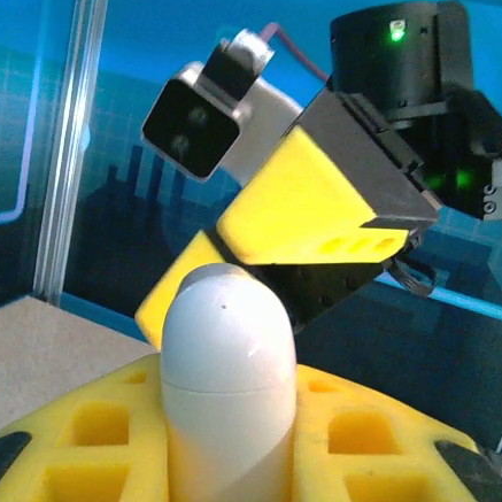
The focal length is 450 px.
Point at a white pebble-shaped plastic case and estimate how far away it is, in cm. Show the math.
Location: (228, 381)
Endpoints: (161, 382), (295, 382)
Apparent size = 295 - 161 = 134 px
Real size ≈ 2.0 cm
Depth = focal length * real size / apparent size = 450 * 2.0 / 134 = 6.7 cm
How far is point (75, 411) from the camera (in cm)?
6.8
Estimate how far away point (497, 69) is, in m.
0.579
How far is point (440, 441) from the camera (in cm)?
6.1
